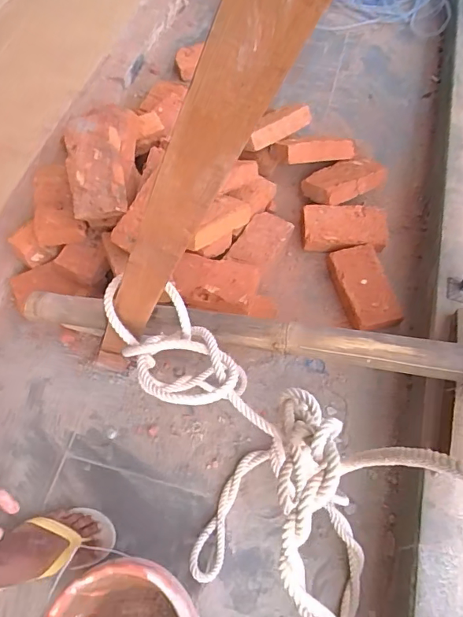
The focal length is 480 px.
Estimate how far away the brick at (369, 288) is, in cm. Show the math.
Opposite edges: (345, 248), (381, 329)
Actual span ≈ 19.6 cm
Span in the image = √((381 - 345)² + (329 - 248)²) = 89 px
Depth = focal length × actual span / span in the image = 480 × 19.6 / 89 = 105.7 cm
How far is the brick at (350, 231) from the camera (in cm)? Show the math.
Opposite edges: (302, 227), (388, 228)
Actual span ≈ 20.5 cm
Span in the image = √((388 - 302)² + (228 - 227)²) = 86 px
Depth = focal length × actual span / span in the image = 480 × 20.5 / 86 = 114.4 cm
